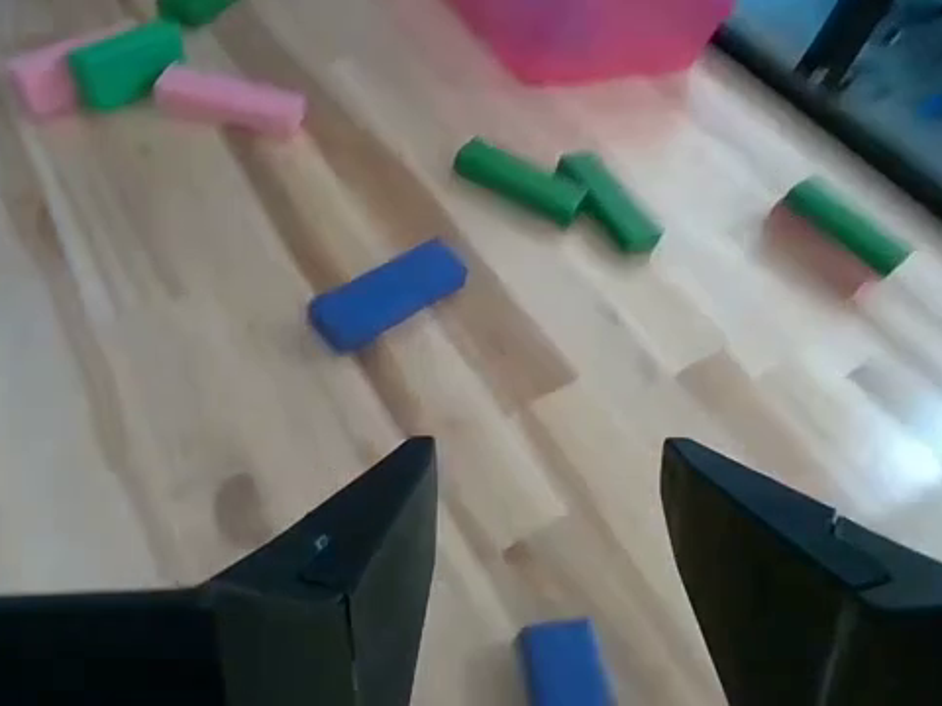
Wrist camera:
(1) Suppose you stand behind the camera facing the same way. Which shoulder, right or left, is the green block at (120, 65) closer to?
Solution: Left
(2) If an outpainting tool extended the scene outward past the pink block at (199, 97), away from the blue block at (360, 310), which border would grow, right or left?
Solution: Left
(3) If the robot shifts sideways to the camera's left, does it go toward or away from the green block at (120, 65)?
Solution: Toward
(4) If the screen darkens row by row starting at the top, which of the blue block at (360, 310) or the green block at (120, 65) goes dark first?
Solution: The green block
